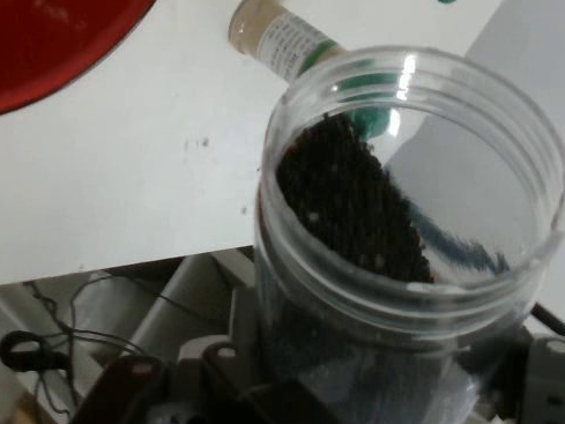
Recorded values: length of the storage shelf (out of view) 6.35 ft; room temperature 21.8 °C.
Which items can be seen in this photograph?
The photograph shows an open clear jar with dark contents, a small labelled bottle, part of a red round object, a white table surface, black cables and parts of a dark gripper.

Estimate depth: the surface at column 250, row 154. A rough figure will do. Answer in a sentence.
The surface at column 250, row 154 has a depth from the camera of 54cm.

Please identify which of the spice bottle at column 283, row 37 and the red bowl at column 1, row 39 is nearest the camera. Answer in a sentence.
Of the spice bottle at column 283, row 37 and the red bowl at column 1, row 39, the lower depth value goes to the red bowl.

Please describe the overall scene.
A dark gripper holds an open, transparent jar containing a dark granular substance near the edge of a white table. A small labelled bottle and part of a red round object rest on the table. Below the table edge, black cables are visible in a dimmer area.

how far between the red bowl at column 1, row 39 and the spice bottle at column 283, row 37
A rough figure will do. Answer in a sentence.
The actual distance between the red bowl at column 1, row 39 and the spice bottle at column 283, row 37 is close to 19cm.

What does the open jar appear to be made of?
Clear plastic

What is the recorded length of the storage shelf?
6.35 ft

